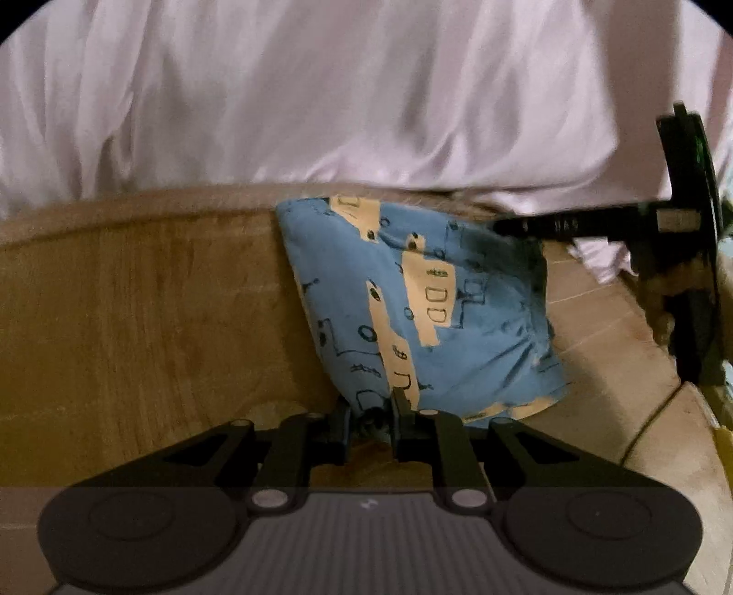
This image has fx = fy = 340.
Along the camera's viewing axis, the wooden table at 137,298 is 18.5 cm out.
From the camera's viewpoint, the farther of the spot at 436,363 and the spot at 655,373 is the spot at 655,373.
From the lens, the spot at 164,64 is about 16.9 cm away.
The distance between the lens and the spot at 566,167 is 37.9 cm.
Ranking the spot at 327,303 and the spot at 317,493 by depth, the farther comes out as the spot at 327,303.
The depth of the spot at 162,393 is 15.6 cm.
